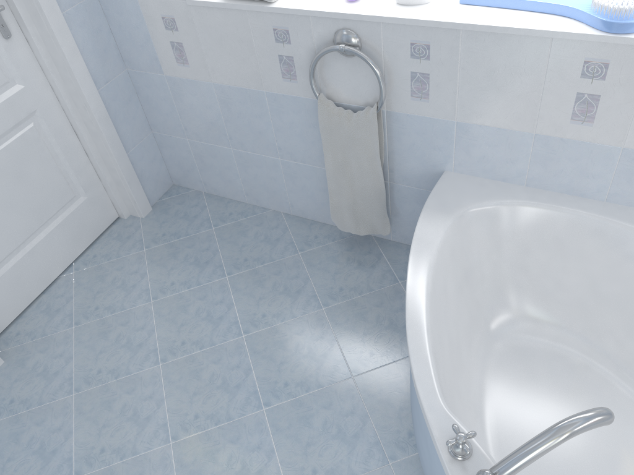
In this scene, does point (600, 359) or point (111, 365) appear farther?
point (111, 365)

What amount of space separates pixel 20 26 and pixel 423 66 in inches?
59.5

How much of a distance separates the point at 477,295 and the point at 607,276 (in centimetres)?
42

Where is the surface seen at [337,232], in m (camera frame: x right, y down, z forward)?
(0.09, -0.02, 2.49)

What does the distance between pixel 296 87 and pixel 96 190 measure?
1.15 meters

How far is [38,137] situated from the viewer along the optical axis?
2259mm

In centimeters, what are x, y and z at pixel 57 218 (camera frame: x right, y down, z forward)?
(-115, -8, 245)

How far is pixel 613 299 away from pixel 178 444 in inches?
60.3

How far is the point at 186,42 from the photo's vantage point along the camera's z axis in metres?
2.16

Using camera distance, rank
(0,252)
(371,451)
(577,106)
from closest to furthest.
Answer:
(577,106), (371,451), (0,252)

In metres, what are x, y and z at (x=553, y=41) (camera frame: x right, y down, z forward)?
(0.66, -0.55, 1.52)

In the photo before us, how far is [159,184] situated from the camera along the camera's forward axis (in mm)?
2806

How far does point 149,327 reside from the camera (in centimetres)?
225

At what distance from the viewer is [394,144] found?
2.04 metres

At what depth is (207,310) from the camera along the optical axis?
227 centimetres

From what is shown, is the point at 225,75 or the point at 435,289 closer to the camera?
the point at 435,289

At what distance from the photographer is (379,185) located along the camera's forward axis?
2.13 meters

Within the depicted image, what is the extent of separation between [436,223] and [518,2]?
0.70 metres

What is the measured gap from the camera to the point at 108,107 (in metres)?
2.40

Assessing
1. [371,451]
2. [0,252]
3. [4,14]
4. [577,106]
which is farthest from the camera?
[0,252]

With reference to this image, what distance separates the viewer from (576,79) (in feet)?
5.15

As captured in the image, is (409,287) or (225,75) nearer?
(409,287)

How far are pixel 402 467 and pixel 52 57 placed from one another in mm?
1993
